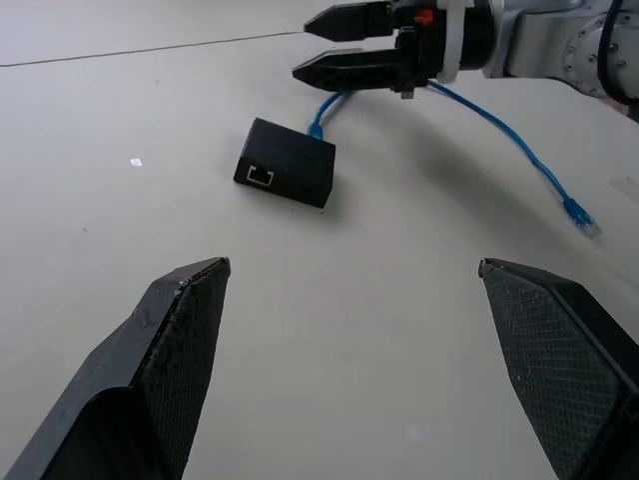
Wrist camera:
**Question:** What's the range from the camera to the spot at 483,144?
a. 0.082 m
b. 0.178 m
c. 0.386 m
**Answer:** c

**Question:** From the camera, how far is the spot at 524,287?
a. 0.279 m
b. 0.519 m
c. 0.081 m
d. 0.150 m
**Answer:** c

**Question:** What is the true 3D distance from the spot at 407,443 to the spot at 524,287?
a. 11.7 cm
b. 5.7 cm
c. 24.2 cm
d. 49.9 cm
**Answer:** a

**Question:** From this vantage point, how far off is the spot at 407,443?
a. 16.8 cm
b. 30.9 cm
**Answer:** a

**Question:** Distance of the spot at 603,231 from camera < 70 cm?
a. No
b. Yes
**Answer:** b

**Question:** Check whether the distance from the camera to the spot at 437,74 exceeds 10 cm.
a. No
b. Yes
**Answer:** b

